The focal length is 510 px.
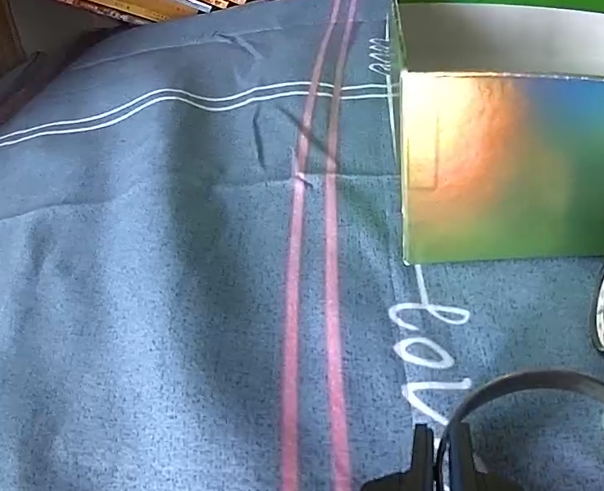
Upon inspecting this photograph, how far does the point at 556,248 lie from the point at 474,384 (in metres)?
0.061

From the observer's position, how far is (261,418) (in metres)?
0.142

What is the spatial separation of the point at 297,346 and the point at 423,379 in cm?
4.2

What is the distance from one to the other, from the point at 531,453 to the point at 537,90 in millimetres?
101

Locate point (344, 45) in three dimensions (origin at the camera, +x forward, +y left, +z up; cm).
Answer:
(34.6, -2.4, 14.5)

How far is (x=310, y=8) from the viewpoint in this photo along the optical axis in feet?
1.358

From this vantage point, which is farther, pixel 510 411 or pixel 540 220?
pixel 540 220

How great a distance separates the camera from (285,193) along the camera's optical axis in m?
0.223

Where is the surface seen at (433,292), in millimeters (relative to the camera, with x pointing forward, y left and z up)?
(167, -44, -16)

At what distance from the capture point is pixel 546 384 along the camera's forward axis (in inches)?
5.06

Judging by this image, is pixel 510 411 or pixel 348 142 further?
pixel 348 142

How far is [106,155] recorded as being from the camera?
0.931 feet

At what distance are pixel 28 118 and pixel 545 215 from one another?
405 millimetres

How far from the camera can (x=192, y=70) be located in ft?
1.171

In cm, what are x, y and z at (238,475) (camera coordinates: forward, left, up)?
(12.9, 2.0, -6.2)

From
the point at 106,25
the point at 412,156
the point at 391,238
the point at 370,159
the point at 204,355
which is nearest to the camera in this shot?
the point at 412,156

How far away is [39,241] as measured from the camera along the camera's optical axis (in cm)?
23.7

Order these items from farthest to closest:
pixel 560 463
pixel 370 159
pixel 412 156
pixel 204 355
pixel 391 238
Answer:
1. pixel 370 159
2. pixel 391 238
3. pixel 204 355
4. pixel 412 156
5. pixel 560 463

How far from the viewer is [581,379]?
0.124 m

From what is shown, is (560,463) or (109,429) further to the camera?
(109,429)

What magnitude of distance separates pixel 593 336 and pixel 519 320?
0.026 metres

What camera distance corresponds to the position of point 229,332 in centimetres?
16.9

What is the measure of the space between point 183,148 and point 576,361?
0.704 ft
